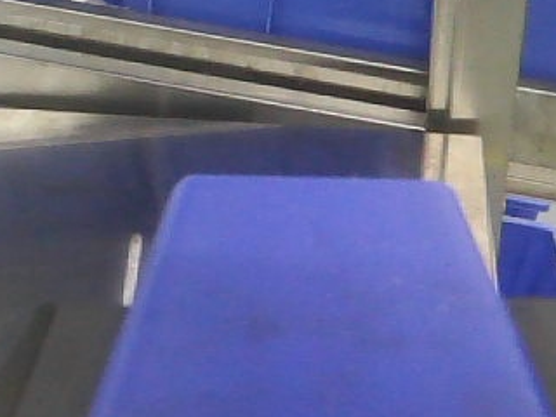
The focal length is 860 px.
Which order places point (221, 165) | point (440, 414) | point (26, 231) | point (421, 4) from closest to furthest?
1. point (440, 414)
2. point (26, 231)
3. point (221, 165)
4. point (421, 4)

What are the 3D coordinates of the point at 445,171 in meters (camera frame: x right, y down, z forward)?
(0.112, -0.025, 0.570)

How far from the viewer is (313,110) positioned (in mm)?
645

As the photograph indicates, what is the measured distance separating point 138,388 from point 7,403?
0.019 meters

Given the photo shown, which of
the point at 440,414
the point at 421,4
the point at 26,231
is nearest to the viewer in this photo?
the point at 440,414

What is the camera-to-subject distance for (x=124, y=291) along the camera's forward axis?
1.544 feet

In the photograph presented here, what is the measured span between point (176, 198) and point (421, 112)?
550mm

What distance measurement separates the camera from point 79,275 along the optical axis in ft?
1.587

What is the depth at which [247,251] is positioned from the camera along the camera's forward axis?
0.103 metres

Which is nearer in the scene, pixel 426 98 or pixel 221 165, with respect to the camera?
pixel 221 165

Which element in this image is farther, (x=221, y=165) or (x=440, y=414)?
(x=221, y=165)

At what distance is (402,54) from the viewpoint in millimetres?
665

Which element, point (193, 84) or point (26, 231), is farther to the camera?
point (193, 84)

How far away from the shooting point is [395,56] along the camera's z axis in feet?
2.172

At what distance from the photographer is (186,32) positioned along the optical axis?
0.661m

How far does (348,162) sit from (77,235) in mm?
187

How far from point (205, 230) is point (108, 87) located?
1.898 feet

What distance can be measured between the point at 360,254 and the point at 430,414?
0.089ft

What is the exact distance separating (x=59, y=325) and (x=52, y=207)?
17.78 inches

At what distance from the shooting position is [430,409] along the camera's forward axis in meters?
0.078

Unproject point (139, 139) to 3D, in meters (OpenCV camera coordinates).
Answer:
(-0.099, -0.050, 0.622)

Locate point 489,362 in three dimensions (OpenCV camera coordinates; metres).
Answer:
(0.020, 0.015, 0.084)

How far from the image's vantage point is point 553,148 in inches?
25.79
